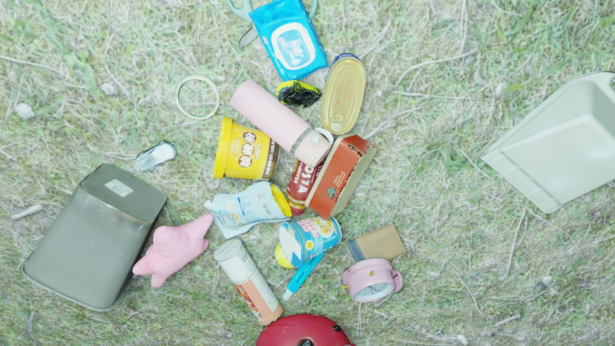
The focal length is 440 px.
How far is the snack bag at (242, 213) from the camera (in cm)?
93.9
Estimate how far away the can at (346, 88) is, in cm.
83.1
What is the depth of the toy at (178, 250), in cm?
92.6
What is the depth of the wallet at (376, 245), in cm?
99.8
